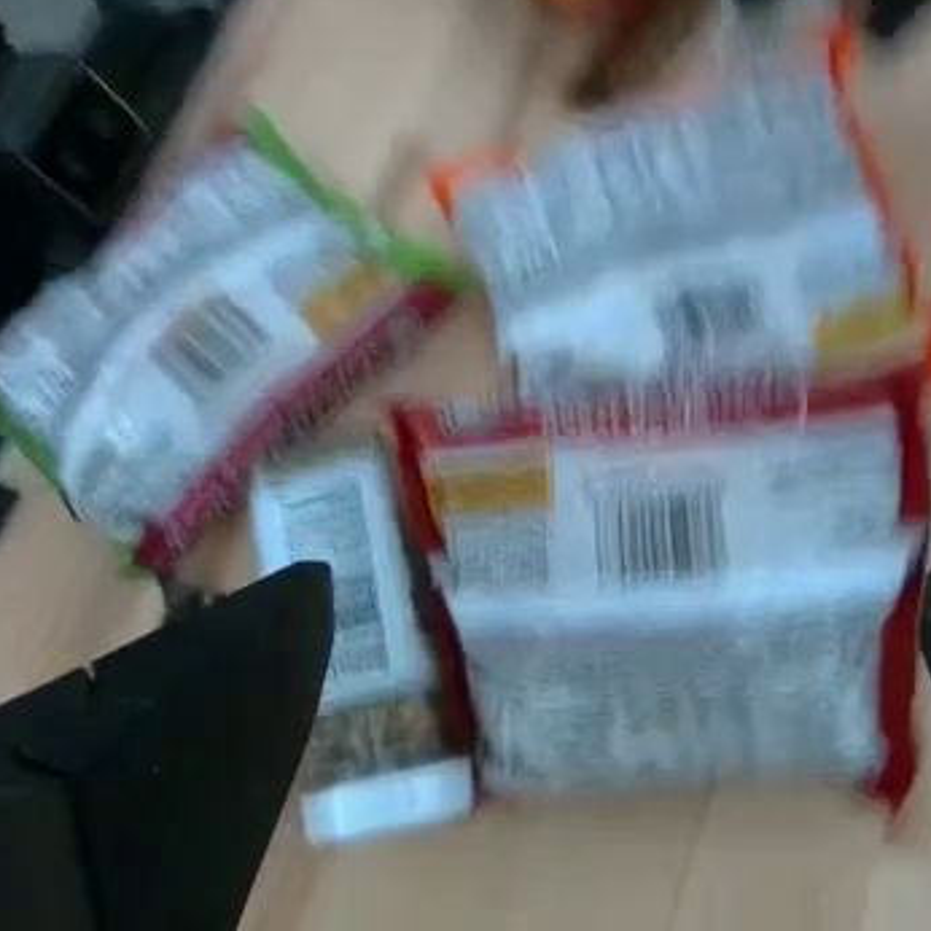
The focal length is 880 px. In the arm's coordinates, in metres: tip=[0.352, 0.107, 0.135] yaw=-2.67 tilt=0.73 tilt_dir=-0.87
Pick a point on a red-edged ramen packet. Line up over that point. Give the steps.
Red-edged ramen packet: at (671, 609)
Going straight down, the gripper lands at: (679, 676)
Gap right in the picture ~ -0.001 m
Gap up in the picture ~ 0.014 m
Picture right, in the arm's axes = (cos(yaw), sin(yaw)) = (cos(-2.67), sin(-2.67)) = (-0.891, -0.454)
Picture up, in the arm's axes = (-sin(yaw), cos(yaw)) = (0.454, -0.891)
Move = gap right * picture right + gap up * picture up = -0.001 * (-0.891, -0.454) + 0.014 * (0.454, -0.891) = (0.007, -0.012) m
Target = tip + move = (0.352, 0.107) + (0.007, -0.012) = (0.359, 0.095) m
Length of the move = sqrt(0.007**2 + (-0.012)**2) = 0.014 m
Already lined up (within 0.02 m)? 0.014 < 0.02, so yes
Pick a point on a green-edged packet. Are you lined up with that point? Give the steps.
Green-edged packet: at (187, 353)
Going straight down, the gripper lands at: (679, 676)
Gap right in the picture ~ -0.142 m
Gap up in the picture ~ 0.096 m
Picture right, in the arm's axes = (cos(yaw), sin(yaw)) = (cos(-2.67), sin(-2.67)) = (-0.891, -0.454)
Picture up, in the arm's axes = (-sin(yaw), cos(yaw)) = (0.454, -0.891)
Move = gap right * picture right + gap up * picture up = -0.142 * (-0.891, -0.454) + 0.096 * (0.454, -0.891) = (0.170, -0.021) m
Target = tip + move = (0.352, 0.107) + (0.170, -0.021) = (0.522, 0.086) m
Length of the move = sqrt(0.170**2 + (-0.021)**2) = 0.171 m
Lined up (within 0.02 m)? 0.171 >= 0.02, so no
